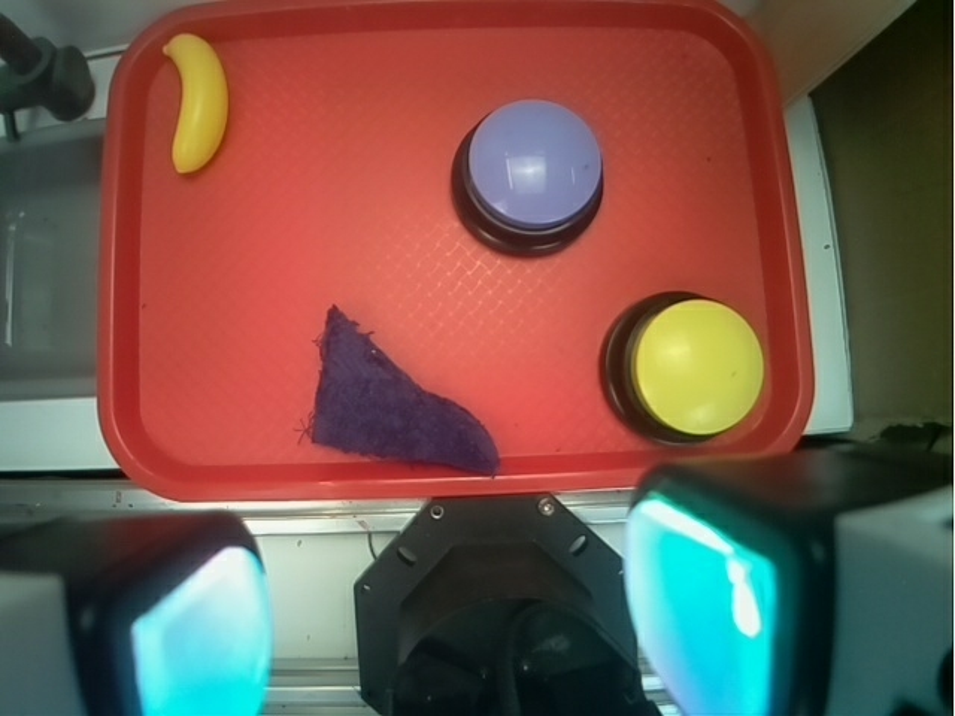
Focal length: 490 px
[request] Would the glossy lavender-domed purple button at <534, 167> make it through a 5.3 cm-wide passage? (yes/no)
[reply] no
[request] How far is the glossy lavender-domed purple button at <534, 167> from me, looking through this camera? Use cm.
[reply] around 26.1 cm
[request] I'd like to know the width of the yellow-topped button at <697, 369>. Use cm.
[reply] around 6.8 cm
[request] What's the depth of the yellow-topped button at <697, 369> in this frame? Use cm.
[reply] around 24.8 cm
